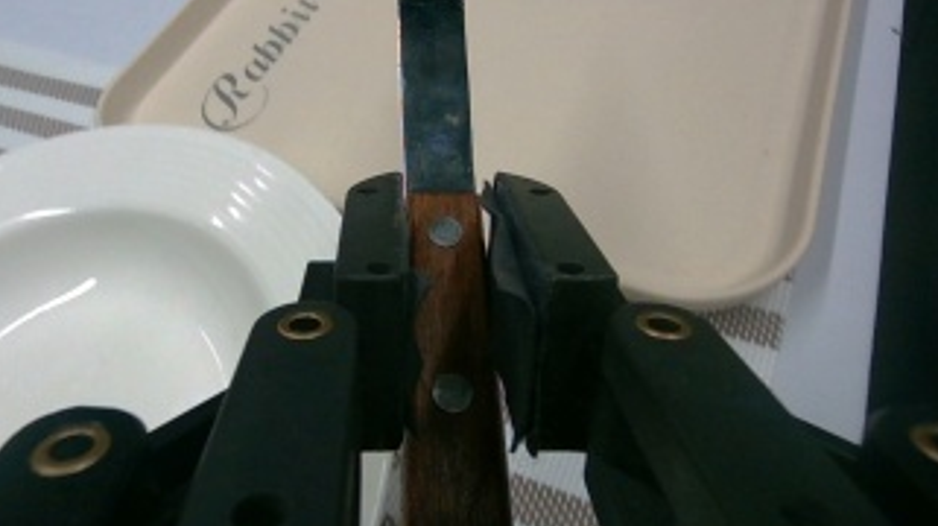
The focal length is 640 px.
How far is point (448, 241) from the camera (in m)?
0.102
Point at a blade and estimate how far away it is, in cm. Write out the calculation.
Pixel: (431, 4)
Edges: (402, 49), (464, 46)
Span in the image = √((464 − 402)² + (49 − 46)²) = 62 px
True span ≈ 1.2 cm
Depth = focal length × true span / span in the image = 640 × 1.2 / 62 = 12.4 cm
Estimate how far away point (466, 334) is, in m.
0.095
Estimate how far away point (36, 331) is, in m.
0.212
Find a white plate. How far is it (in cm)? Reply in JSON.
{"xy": [68, 281], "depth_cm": 21.4}
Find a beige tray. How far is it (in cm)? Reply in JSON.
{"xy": [658, 13], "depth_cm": 24.9}
